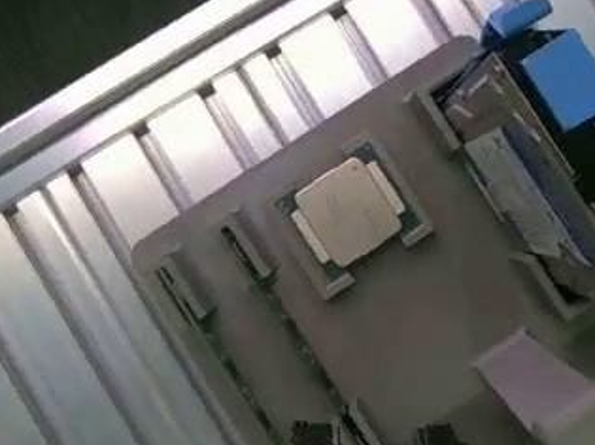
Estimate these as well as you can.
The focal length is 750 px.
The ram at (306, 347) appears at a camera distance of 14.7 inches.
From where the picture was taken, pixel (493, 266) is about 14.5 inches away.
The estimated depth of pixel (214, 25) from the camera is 15.2 inches.
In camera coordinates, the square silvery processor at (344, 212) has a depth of 14.2 inches.
